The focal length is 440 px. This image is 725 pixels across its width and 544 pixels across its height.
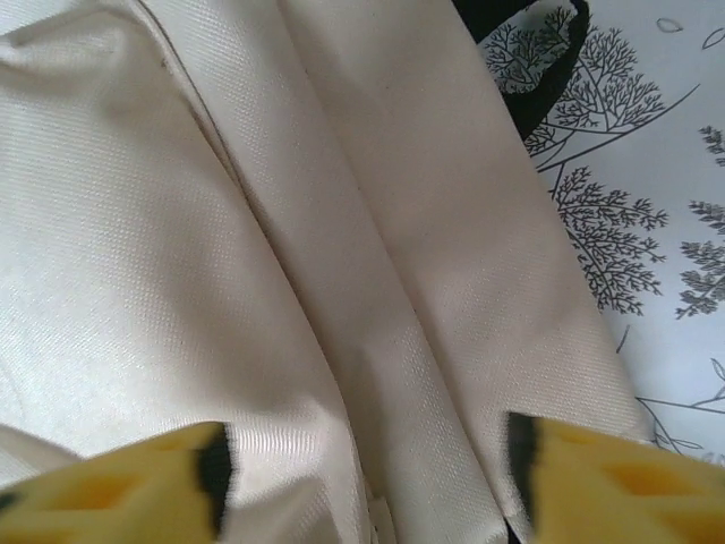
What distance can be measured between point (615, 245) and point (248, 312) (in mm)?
111

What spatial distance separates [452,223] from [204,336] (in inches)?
2.67

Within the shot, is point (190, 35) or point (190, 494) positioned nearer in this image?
point (190, 494)

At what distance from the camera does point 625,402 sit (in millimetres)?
126

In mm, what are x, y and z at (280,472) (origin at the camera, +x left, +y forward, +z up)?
(20, 105, -48)

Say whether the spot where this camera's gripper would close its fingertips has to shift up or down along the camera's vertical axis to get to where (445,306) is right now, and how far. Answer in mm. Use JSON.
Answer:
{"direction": "up", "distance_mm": 26}

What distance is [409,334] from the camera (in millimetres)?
110

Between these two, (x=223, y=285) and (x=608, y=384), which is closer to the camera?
(x=223, y=285)

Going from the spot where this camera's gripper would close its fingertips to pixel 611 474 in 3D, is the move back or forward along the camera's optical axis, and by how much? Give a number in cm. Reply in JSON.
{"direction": "back", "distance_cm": 2.6}

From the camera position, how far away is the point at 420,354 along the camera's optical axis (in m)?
0.110

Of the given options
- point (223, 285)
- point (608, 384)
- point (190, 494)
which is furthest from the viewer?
point (608, 384)

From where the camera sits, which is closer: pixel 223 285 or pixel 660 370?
pixel 223 285

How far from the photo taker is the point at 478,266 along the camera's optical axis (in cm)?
11.7

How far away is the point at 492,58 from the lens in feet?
0.479

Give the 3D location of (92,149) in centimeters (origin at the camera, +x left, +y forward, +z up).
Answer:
(6.2, 10.0, 2.8)

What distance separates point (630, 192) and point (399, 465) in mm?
105

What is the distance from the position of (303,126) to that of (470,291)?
6.0cm

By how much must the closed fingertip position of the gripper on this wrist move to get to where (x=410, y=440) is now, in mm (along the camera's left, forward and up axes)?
(-10, 15, -6)

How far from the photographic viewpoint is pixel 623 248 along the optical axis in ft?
0.443

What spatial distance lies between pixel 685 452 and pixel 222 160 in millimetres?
157

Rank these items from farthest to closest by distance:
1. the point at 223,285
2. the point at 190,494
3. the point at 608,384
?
the point at 608,384
the point at 223,285
the point at 190,494

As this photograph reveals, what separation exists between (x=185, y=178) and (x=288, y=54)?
0.039 metres

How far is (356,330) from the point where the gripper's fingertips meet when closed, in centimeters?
2.5

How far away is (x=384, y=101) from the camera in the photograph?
0.116 meters

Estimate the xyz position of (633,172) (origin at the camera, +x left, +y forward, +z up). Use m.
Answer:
(-0.081, 0.133, 0.030)

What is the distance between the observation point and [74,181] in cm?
10.0

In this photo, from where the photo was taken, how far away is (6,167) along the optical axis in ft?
0.324
